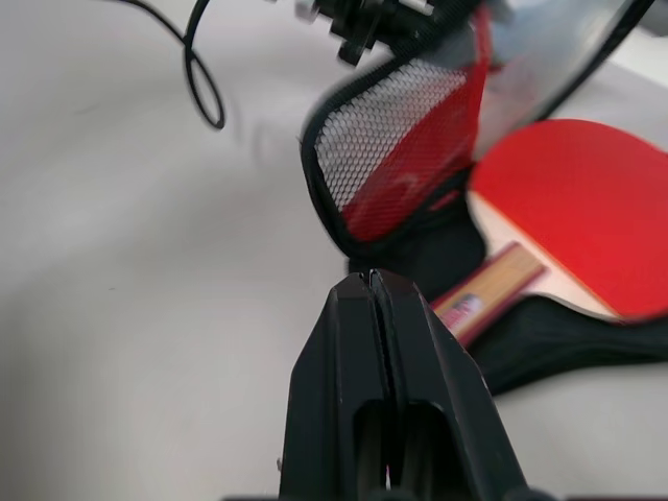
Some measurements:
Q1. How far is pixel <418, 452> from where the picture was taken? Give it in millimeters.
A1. About 62mm from the camera.

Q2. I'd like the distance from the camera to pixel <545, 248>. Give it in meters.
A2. 0.237m or so.

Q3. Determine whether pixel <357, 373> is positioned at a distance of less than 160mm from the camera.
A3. Yes.

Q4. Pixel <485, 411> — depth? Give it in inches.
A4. About 2.4in from the camera.

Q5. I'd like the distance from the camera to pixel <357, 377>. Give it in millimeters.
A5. It's about 62mm away.

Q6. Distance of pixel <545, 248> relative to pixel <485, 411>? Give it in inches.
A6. 8.0in or so.

